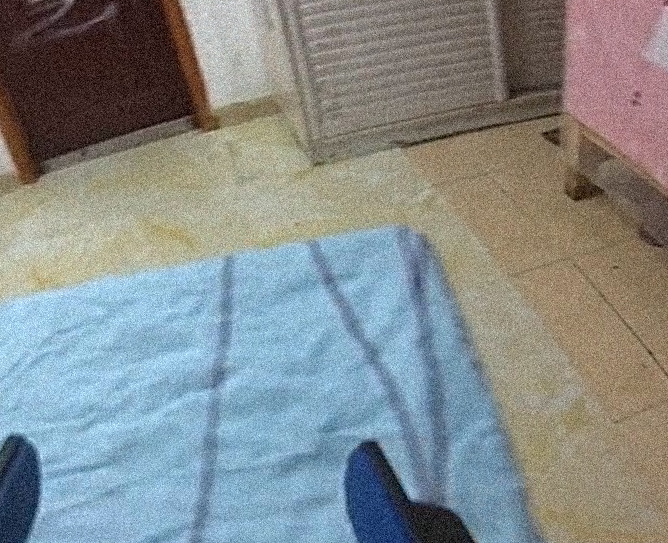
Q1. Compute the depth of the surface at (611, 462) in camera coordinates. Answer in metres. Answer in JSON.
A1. {"result_m": 1.02}

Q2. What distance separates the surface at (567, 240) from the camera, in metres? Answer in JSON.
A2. {"result_m": 1.57}

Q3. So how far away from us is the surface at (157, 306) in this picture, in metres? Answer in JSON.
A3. {"result_m": 0.30}

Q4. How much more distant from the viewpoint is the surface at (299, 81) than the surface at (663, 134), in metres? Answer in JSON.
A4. {"result_m": 0.68}

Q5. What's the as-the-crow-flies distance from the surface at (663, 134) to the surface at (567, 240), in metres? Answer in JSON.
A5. {"result_m": 0.43}

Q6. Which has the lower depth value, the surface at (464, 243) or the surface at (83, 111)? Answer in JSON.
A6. {"result": "surface at (464, 243)"}

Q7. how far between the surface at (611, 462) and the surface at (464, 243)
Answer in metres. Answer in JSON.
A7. {"result_m": 0.75}

